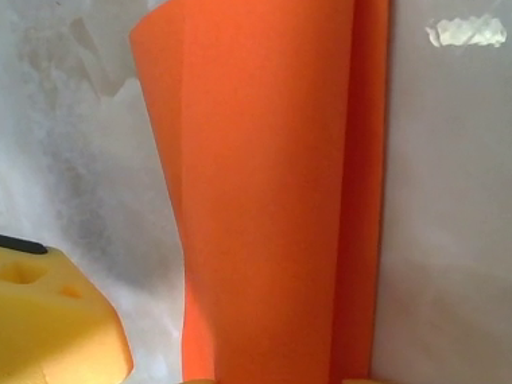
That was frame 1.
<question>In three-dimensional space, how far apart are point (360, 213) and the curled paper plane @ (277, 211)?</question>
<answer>1.3 cm.</answer>
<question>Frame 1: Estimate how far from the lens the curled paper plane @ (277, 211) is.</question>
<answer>7.4 cm.</answer>
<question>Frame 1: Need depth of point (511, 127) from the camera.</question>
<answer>6.0 cm.</answer>
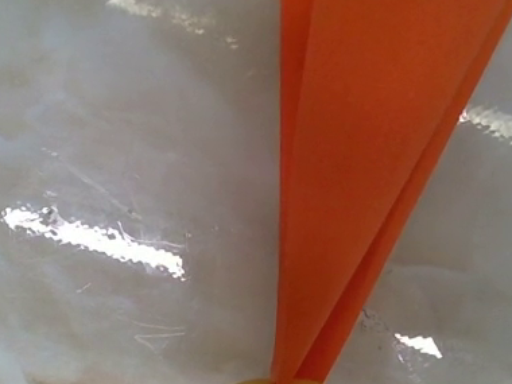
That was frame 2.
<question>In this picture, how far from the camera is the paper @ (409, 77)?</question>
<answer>9.0 cm.</answer>
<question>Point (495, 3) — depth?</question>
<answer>8.7 cm.</answer>
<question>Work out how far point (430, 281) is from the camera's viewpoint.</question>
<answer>10.0 cm.</answer>
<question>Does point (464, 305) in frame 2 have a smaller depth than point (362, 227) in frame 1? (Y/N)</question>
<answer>N.</answer>
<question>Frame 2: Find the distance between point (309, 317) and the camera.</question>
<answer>9.9 cm.</answer>
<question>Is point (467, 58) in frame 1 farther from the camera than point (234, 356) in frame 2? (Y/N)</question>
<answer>N.</answer>
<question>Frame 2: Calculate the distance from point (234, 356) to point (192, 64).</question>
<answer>5.8 cm.</answer>
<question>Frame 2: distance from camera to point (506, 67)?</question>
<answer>9.0 cm.</answer>
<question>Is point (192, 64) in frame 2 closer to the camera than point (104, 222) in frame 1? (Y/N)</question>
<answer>Y.</answer>
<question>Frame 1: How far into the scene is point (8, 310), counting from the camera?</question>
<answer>10.2 cm.</answer>
